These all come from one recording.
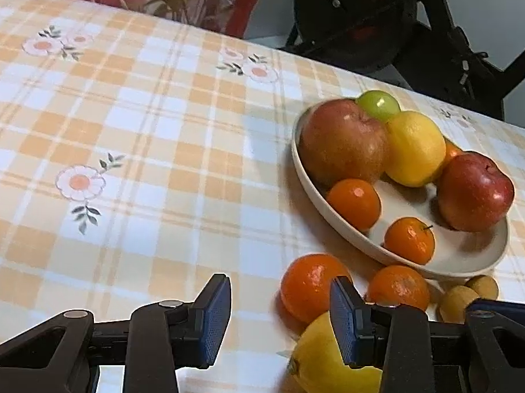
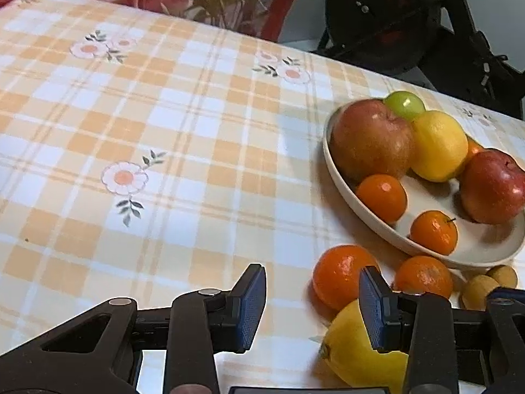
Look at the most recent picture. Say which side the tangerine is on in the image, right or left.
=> right
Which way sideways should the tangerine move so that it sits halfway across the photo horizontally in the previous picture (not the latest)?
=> left
